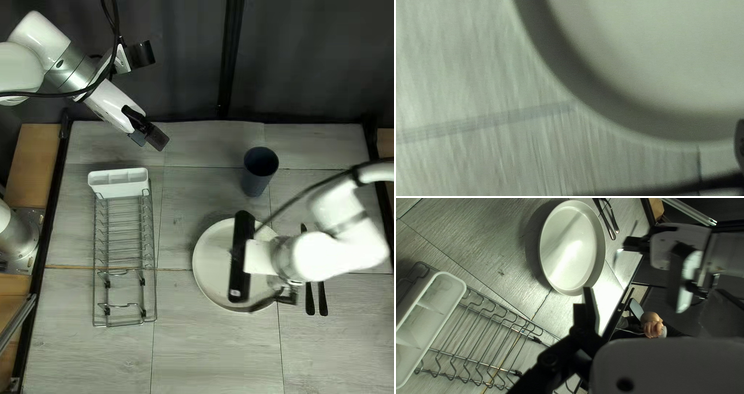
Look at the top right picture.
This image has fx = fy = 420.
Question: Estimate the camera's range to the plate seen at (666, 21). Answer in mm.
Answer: Approximately 259 millimetres.

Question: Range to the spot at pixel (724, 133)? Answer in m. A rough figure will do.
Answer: Estimated at 0.27 metres.

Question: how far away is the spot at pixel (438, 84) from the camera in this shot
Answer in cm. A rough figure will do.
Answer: Roughly 27 centimetres from the viewpoint.

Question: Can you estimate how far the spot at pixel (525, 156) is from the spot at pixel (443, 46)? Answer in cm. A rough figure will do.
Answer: About 9 centimetres apart.

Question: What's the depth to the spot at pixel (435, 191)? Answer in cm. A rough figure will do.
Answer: It's about 30 centimetres away.

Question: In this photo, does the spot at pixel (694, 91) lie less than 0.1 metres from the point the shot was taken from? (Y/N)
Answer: N

